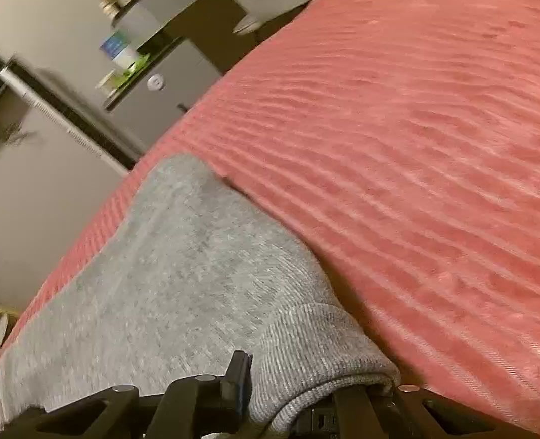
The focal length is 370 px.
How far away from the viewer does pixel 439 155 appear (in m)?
0.201

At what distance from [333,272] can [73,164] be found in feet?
5.944

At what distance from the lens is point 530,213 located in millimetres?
146

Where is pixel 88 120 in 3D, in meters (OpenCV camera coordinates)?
(-0.736, -0.427, 1.390)

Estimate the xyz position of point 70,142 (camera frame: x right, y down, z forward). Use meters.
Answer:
(-0.962, -0.405, 1.632)

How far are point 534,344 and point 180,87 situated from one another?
1404 mm

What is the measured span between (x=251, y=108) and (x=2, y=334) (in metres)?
1.818

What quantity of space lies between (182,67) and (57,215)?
100.0 centimetres

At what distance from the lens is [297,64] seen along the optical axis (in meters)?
0.413

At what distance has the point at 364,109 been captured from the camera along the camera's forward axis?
10.79 inches

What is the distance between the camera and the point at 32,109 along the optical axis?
4.870 ft

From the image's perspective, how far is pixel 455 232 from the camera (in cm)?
16.6

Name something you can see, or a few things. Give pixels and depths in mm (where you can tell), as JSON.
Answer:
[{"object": "pink bedspread", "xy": [485, 134], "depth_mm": 189}, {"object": "grey pants", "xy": [179, 275]}]

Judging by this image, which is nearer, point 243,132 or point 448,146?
point 448,146

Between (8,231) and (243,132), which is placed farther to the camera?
(8,231)

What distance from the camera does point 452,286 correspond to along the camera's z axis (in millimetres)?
150

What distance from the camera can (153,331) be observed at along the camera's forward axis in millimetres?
180

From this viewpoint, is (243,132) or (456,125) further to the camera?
(243,132)
